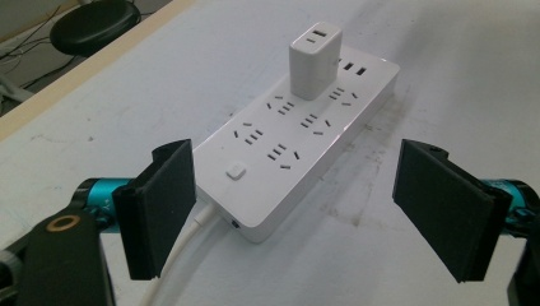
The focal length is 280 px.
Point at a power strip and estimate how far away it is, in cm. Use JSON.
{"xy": [262, 158], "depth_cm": 21.6}
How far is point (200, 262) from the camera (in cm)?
20.1
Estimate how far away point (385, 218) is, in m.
0.208
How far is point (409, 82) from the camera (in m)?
0.297
